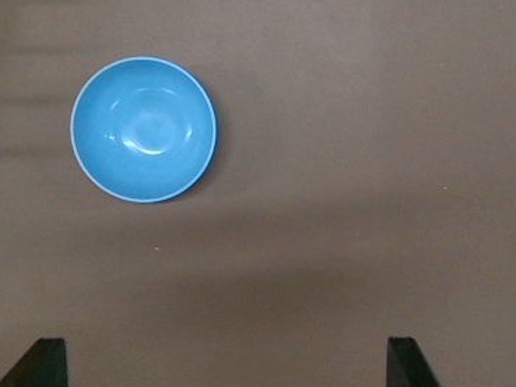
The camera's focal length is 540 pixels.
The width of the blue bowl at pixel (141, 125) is 133 millimetres.
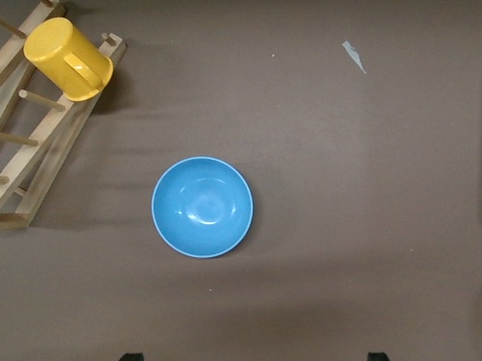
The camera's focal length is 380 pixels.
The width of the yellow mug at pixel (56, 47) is 65 millimetres.
